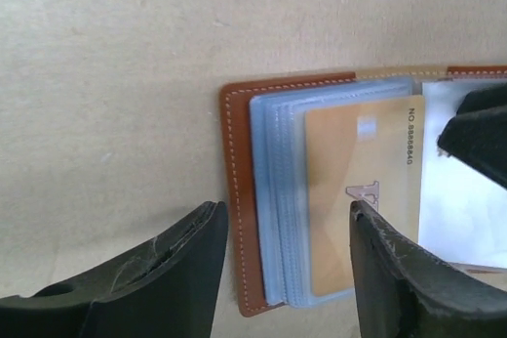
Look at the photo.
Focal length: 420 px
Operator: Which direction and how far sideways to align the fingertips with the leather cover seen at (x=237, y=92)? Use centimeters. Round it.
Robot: left: 2
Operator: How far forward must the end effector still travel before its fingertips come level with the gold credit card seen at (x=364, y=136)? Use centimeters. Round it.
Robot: 4
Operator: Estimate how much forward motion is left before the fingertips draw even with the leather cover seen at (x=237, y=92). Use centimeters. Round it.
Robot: 4
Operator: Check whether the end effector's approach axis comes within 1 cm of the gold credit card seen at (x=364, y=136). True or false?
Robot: False
